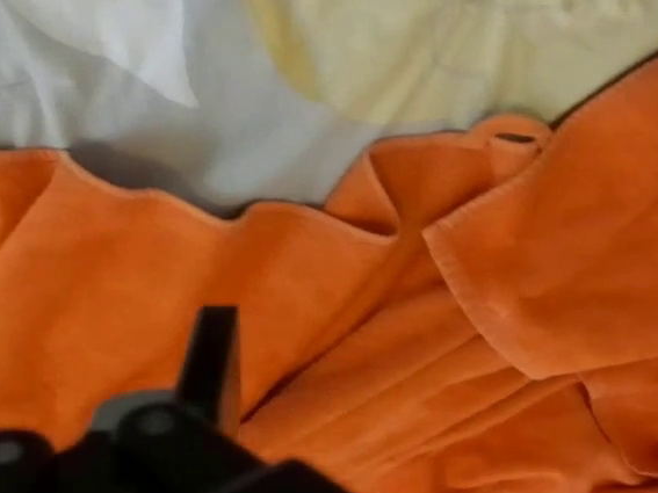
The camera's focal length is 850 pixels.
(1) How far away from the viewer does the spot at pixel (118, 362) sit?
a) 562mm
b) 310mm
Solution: a) 562mm
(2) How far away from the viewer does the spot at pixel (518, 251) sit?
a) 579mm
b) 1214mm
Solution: a) 579mm
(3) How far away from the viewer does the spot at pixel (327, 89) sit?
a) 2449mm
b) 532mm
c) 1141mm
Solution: b) 532mm
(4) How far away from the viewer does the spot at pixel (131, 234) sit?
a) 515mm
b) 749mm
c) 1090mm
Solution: a) 515mm
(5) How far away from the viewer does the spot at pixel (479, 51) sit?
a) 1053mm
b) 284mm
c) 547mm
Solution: c) 547mm
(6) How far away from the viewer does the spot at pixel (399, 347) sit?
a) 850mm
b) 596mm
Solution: b) 596mm
